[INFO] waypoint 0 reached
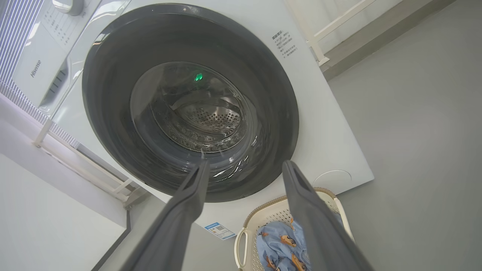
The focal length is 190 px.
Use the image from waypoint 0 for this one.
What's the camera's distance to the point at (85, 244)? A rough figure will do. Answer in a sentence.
Seen from the camera, the point at (85, 244) lies at a depth of 1.40 meters.
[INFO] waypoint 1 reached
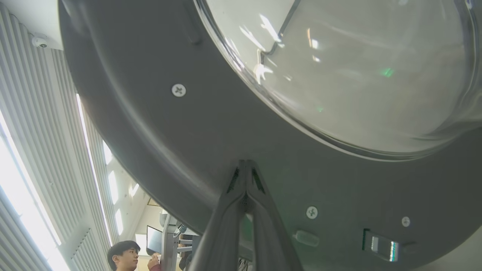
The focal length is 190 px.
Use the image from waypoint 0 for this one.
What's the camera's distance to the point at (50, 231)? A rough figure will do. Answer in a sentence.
The image puts the point at (50, 231) at a depth of 1.28 meters.
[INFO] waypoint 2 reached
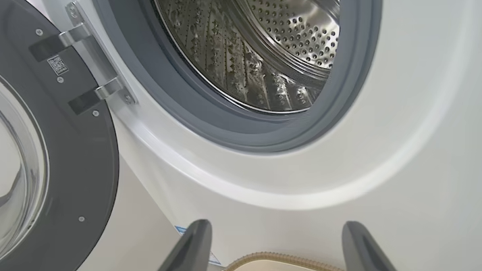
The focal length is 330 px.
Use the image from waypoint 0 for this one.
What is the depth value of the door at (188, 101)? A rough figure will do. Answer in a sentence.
The distance from the camera to the door at (188, 101) comes out to 0.45 meters.
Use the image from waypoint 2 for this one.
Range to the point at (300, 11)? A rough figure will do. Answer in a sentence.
Relative to the camera, the point at (300, 11) sits at a depth of 0.68 meters.
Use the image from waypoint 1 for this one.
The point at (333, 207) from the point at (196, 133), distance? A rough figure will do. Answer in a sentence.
As the crow flies, the point at (333, 207) to the point at (196, 133) is 0.09 meters.
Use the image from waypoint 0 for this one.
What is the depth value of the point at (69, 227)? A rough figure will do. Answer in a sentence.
As far as I can tell, the point at (69, 227) is 1.34 meters from the camera.
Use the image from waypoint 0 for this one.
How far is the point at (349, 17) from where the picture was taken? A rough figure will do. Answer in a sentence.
The point at (349, 17) is at a depth of 1.04 meters.
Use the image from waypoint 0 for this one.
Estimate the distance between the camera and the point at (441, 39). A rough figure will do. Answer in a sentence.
The point at (441, 39) sits 0.73 meters from the camera.
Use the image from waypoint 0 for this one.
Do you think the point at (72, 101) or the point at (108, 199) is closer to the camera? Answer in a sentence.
In the depth comparison of the point at (72, 101) and the point at (108, 199), the closer one is the point at (72, 101).
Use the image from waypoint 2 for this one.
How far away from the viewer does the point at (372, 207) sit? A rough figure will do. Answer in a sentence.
In camera coordinates, the point at (372, 207) has a depth of 0.34 meters.
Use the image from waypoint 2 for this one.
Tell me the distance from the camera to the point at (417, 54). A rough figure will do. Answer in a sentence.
The estimated depth of the point at (417, 54) from the camera is 0.26 meters.
